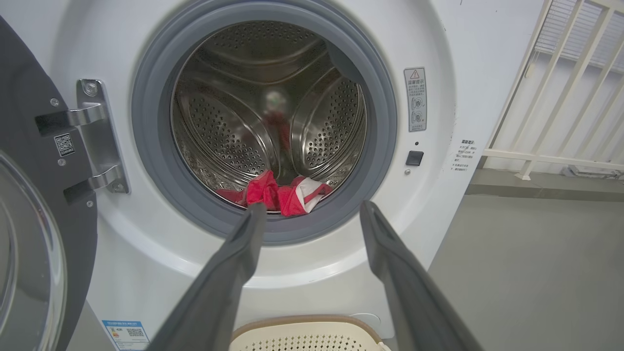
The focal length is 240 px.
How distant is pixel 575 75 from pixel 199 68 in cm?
189.9

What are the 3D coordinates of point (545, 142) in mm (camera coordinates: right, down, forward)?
(1445, -298, 1415)

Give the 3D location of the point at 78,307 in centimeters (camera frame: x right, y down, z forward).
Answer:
(-27.0, 13.5, 25.5)

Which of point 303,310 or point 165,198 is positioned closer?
point 165,198

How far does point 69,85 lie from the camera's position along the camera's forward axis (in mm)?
241

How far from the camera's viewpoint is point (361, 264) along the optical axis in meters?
0.416

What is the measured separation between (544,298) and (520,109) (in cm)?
114.6

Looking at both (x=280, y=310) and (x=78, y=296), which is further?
(x=280, y=310)

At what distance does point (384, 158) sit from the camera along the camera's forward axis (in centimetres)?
34.1

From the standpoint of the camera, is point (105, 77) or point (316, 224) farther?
point (316, 224)

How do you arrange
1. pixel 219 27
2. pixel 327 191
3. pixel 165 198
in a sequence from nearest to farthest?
pixel 219 27 → pixel 165 198 → pixel 327 191

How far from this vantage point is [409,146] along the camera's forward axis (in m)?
0.340

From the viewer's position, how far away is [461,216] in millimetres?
1182

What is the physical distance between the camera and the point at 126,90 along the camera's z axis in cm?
26.0

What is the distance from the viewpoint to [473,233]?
3.466ft

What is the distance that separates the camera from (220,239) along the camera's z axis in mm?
374

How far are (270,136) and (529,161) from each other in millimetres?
1739

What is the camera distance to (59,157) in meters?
0.220

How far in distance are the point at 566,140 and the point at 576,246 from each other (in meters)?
0.788

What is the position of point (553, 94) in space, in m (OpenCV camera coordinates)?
(1.403, -0.558, 1.312)

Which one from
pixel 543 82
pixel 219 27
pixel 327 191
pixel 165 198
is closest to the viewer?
pixel 219 27

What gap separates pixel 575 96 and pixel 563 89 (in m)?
0.089

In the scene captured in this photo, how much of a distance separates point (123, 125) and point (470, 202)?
1549 mm
